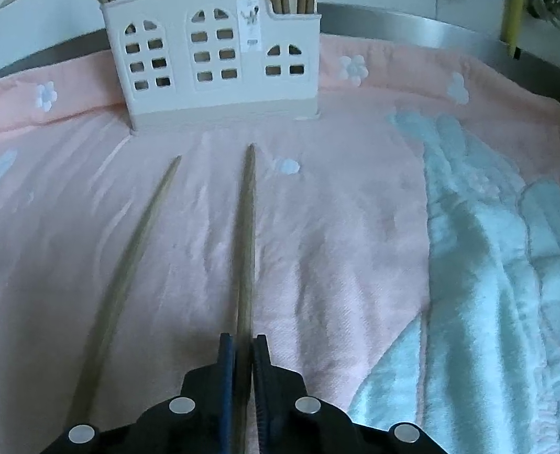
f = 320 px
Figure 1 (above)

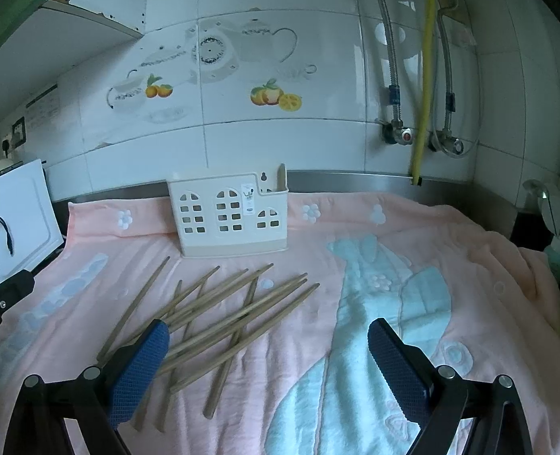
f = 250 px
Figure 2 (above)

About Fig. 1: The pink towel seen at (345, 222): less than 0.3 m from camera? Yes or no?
Yes.

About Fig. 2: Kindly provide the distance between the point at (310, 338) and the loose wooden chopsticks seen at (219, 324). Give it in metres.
0.11

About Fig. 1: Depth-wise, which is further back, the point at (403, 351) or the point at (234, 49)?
point at (234, 49)

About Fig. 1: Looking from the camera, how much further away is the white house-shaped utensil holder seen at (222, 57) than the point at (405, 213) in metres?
0.05

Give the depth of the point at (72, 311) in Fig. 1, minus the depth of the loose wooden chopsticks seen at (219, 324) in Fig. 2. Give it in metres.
-0.13

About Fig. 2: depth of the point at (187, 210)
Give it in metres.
0.38

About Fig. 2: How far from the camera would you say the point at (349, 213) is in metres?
0.50

